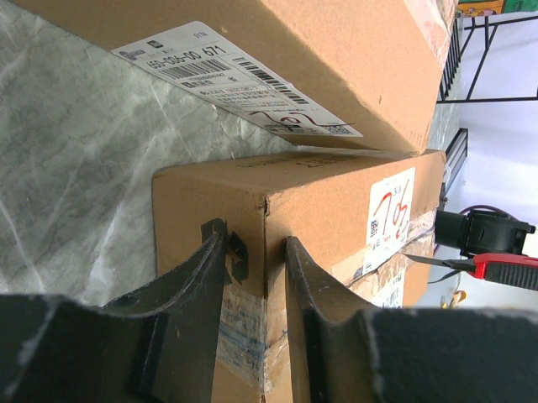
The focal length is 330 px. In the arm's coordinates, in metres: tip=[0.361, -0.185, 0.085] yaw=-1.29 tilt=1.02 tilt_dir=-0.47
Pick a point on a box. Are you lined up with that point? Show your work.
Box: at (313, 196)
Going straight down, the gripper lands at: (254, 242)
Offset right in the image ≈ 0.025 m
Offset up in the image ≈ 0.020 m
Image right, in the arm's axes = (cos(yaw), sin(yaw)) = (cos(-1.29), sin(-1.29)) = (0.277, -0.961)
Image up, in the arm's axes = (-sin(yaw), cos(yaw)) = (0.961, 0.277)
Move = offset right × image right + offset up × image up = 0.025 × (0.277, -0.961) + 0.020 × (0.961, 0.277) = (0.026, -0.018) m
Goal = tip + move = (0.361, -0.185) + (0.026, -0.018) = (0.387, -0.203) m
Length of the move = √(0.026² + (-0.018)²) = 0.032 m
Lined up (within 0.02 m)? 0.032 ≥ 0.02, so no
